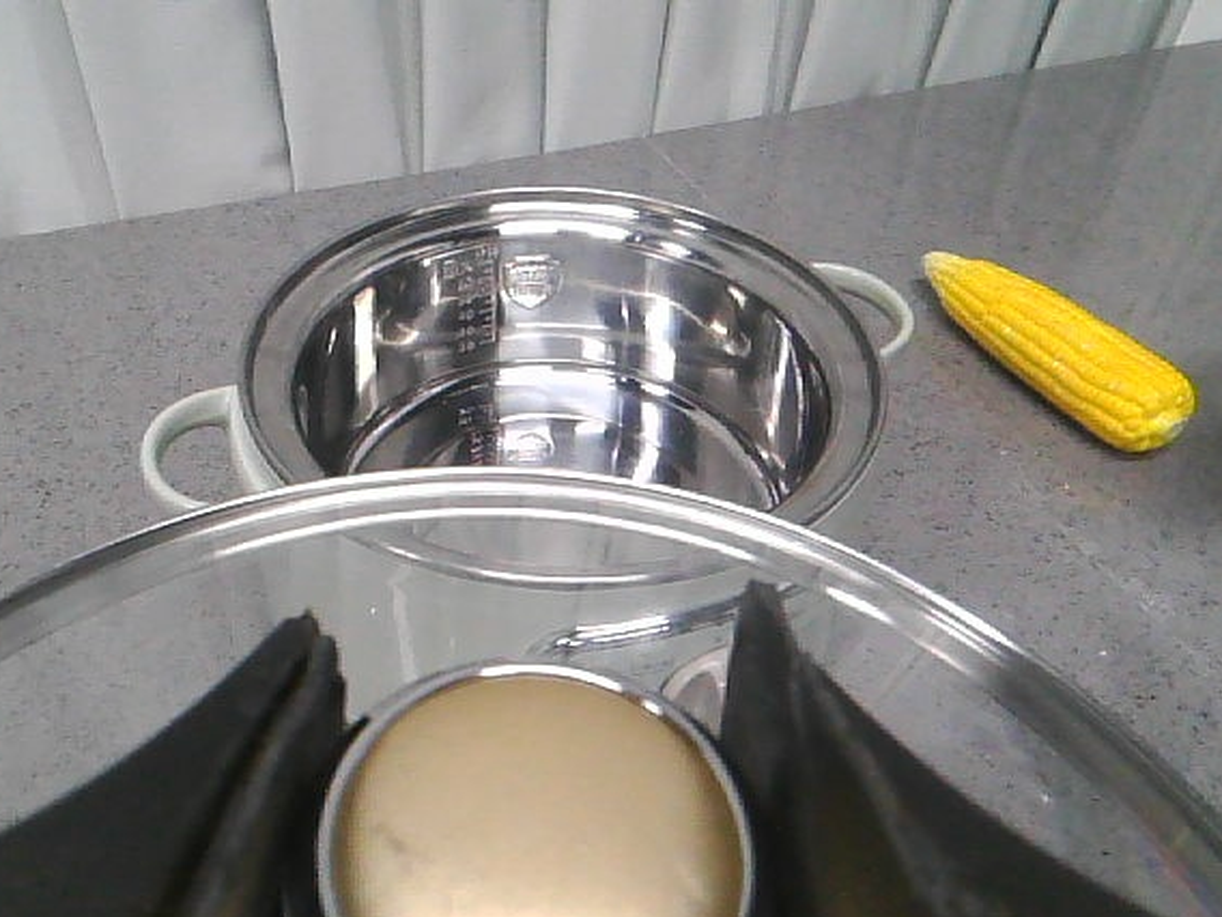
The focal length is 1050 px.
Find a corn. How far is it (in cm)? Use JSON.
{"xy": [1085, 367], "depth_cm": 55.9}
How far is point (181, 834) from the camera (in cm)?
7.6
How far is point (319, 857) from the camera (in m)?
0.090
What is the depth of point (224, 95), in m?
0.677
